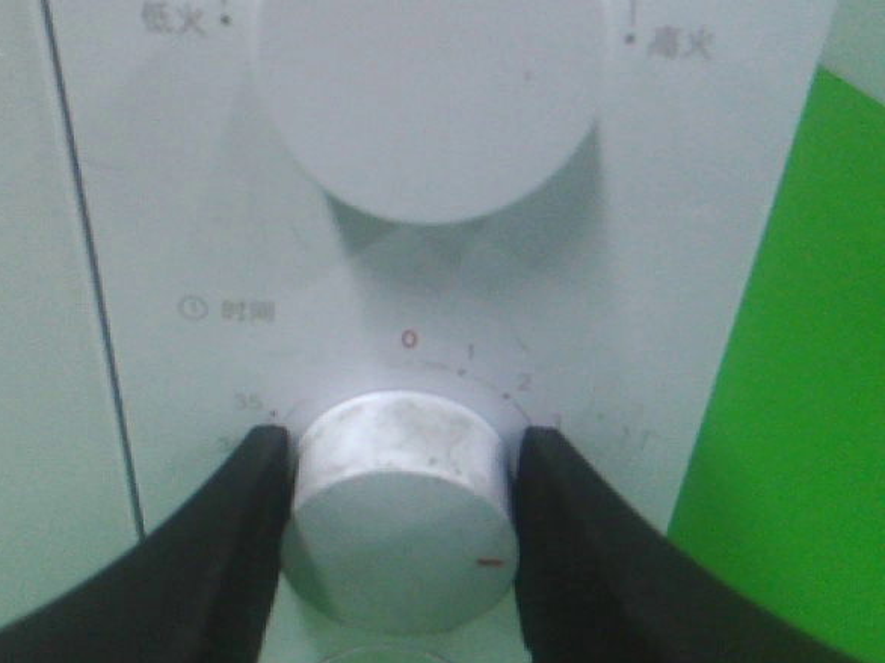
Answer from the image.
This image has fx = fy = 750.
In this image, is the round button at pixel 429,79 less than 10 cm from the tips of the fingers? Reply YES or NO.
YES

